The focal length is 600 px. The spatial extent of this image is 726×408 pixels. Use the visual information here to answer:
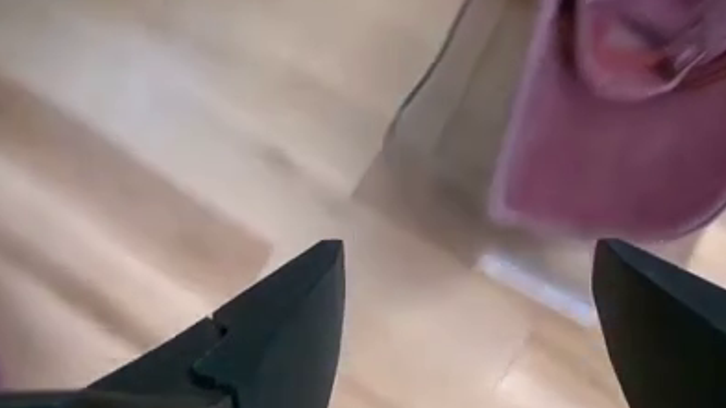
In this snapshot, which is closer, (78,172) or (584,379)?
(584,379)

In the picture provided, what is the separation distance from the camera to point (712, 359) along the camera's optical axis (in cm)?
6.8

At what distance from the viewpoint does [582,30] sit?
251 mm

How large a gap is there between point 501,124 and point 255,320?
258mm

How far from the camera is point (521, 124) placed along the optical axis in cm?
26.8

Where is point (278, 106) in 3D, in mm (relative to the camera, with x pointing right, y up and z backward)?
(-45, 54, -330)

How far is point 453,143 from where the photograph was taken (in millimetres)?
315

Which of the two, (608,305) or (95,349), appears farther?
(95,349)

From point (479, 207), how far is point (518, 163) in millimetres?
44

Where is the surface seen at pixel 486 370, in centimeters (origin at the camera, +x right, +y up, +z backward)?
(6.6, -8.7, -31.4)

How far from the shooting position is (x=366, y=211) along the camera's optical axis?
32.3 cm

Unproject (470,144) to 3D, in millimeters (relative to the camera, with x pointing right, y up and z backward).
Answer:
(58, 32, -314)

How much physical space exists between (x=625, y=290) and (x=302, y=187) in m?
0.251

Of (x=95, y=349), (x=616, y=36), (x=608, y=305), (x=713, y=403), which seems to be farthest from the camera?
(x=95, y=349)

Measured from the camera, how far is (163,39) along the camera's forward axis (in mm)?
340

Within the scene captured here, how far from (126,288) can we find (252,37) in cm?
15.3

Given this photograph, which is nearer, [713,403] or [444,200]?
[713,403]

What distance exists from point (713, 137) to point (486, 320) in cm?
14.4

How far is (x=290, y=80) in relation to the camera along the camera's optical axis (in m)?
0.329

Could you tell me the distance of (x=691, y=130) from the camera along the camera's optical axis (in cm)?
26.2

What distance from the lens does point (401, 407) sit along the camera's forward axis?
321 millimetres

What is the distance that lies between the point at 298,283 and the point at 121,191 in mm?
285

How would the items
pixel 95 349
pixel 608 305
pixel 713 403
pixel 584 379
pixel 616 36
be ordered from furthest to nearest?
pixel 95 349
pixel 584 379
pixel 616 36
pixel 608 305
pixel 713 403
